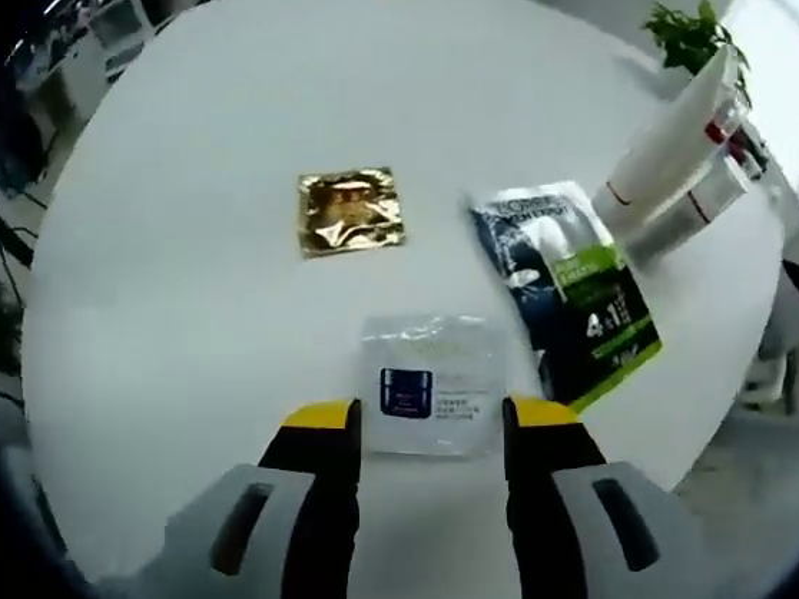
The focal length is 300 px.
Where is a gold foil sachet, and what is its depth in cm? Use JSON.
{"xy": [347, 208], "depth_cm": 18.4}
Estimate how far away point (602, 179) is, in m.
0.25
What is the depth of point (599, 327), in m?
0.18
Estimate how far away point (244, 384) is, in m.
0.13
